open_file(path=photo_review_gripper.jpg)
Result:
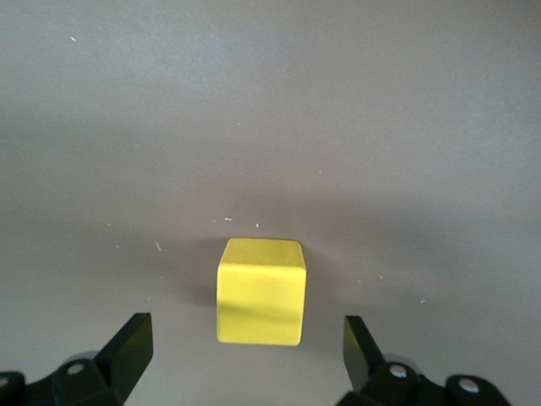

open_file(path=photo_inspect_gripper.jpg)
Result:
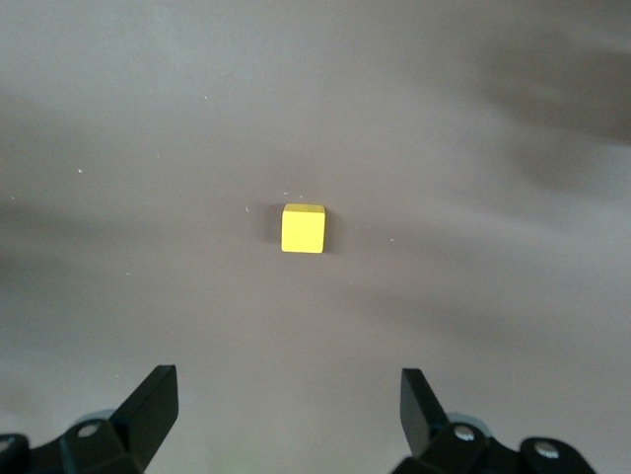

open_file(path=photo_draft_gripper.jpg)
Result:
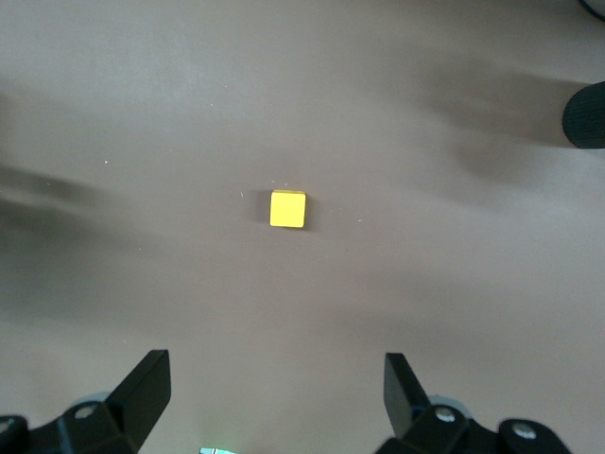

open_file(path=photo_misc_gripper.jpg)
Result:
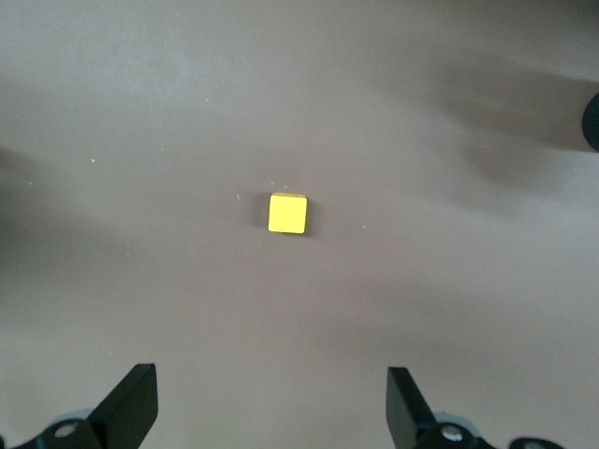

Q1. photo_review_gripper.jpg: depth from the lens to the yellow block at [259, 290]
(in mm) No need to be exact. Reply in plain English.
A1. 185 millimetres, roughly.

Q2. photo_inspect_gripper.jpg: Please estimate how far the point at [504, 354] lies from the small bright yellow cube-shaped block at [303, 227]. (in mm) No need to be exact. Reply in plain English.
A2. My estimate is 350 millimetres.

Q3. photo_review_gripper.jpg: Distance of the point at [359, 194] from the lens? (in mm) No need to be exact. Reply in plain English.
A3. 218 millimetres.

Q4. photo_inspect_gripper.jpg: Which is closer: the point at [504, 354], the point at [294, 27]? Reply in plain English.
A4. The point at [294, 27] sits closer.

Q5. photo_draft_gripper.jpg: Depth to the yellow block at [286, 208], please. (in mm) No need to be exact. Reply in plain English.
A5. Its depth is about 536 millimetres.

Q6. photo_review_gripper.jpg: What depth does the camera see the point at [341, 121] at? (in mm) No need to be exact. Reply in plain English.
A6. It's 207 millimetres away.

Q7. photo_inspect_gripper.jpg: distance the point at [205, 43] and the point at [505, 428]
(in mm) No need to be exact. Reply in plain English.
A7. 677 millimetres or so.

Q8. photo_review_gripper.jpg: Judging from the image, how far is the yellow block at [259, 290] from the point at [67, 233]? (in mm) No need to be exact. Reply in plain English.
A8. Around 149 millimetres, point to point.

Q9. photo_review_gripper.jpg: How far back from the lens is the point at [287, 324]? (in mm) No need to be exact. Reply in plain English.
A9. It's roughly 188 millimetres from the lens.

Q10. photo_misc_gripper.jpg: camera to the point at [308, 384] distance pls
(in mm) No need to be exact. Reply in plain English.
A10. Approximately 638 millimetres.

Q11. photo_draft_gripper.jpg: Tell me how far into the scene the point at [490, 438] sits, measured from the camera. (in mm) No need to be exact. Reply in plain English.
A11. Approximately 101 millimetres.

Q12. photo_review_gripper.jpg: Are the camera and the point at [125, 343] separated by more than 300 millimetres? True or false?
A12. False

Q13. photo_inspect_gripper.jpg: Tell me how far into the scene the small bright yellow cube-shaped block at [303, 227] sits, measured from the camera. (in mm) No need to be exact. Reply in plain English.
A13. The depth is 446 millimetres.

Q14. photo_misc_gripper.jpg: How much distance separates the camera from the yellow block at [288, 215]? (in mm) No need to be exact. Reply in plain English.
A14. Around 538 millimetres.

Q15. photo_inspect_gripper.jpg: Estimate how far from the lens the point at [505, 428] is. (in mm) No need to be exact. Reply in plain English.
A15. It's about 580 millimetres away.

